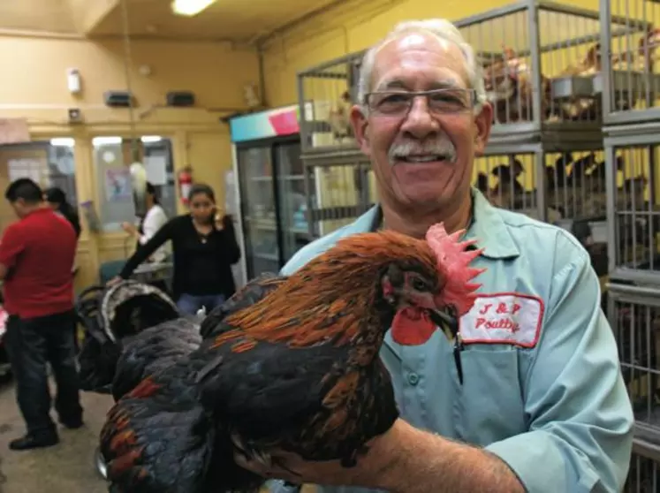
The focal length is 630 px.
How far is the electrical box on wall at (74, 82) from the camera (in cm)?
707.0
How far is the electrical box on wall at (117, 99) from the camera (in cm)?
726.6
